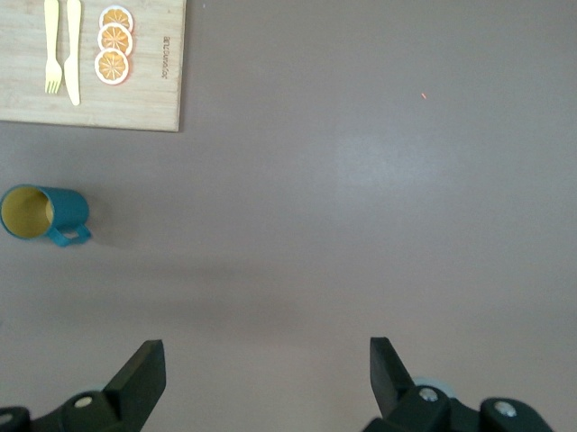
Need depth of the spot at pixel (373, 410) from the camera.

61.0 cm

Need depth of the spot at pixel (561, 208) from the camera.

59.6 cm

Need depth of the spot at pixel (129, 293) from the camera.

60.4 cm

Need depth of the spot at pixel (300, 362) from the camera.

60.7 cm

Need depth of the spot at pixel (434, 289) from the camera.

60.2 cm

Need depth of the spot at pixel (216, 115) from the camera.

59.2 cm

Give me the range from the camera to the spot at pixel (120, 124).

57.8 cm

